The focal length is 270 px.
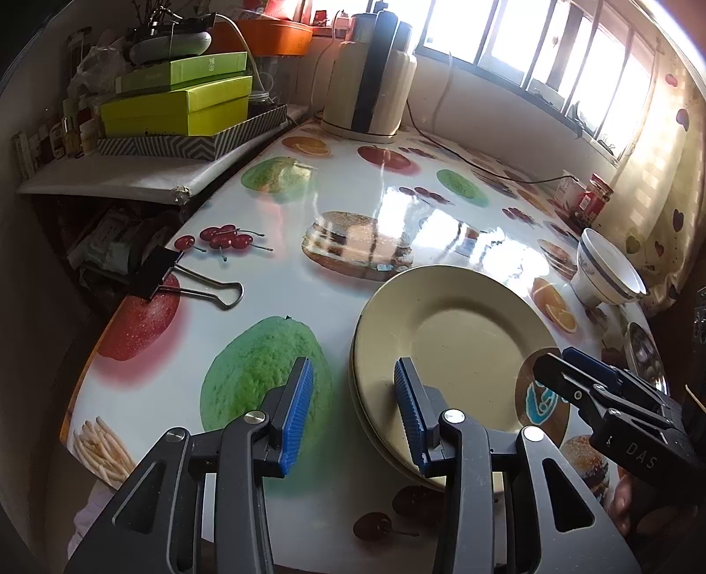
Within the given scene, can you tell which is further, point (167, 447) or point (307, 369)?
point (307, 369)

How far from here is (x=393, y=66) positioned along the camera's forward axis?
0.303m

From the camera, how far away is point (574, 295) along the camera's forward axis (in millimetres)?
259

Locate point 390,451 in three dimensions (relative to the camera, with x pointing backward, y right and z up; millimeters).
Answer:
(-102, 17, -67)

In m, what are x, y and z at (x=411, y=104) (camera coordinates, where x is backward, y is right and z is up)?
(-0.529, 0.147, 0.464)

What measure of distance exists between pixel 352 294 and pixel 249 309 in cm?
7.2

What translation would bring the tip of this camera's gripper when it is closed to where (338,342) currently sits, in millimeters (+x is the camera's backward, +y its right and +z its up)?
(-35, -8, 6)

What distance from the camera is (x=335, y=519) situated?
99 millimetres

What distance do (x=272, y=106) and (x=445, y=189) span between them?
1.184 feet

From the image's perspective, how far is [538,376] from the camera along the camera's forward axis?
137 millimetres

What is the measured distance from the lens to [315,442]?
0.125m

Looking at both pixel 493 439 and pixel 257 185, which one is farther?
pixel 257 185

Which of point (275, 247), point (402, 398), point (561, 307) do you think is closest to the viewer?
point (402, 398)

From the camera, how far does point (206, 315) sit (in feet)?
0.516

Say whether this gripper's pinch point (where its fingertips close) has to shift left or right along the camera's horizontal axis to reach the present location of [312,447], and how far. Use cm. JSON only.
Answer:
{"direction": "left", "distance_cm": 1.9}

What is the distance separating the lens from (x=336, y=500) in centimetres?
10.6

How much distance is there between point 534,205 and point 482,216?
0.227 m

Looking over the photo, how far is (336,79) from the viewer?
0.340 metres

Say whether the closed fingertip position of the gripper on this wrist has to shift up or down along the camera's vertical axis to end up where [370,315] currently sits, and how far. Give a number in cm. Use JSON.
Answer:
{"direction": "up", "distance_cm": 2.4}

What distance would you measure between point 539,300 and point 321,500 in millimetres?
264

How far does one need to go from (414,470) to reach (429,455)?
42 mm

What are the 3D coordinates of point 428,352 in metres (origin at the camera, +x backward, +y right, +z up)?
(-0.145, 0.044, -0.032)

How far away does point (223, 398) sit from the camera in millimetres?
128

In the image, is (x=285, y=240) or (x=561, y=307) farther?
(x=561, y=307)

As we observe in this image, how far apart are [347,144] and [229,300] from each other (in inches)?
13.00

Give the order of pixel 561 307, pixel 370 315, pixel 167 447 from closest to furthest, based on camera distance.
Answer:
1. pixel 167 447
2. pixel 370 315
3. pixel 561 307

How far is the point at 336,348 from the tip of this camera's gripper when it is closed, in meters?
0.033
